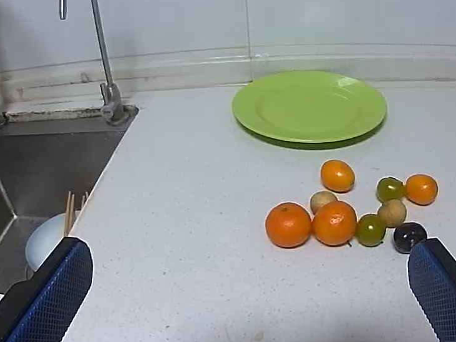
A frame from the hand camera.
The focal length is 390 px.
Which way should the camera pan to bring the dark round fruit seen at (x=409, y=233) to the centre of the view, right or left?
Right

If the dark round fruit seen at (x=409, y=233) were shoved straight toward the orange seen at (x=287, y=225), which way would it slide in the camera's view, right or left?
Left

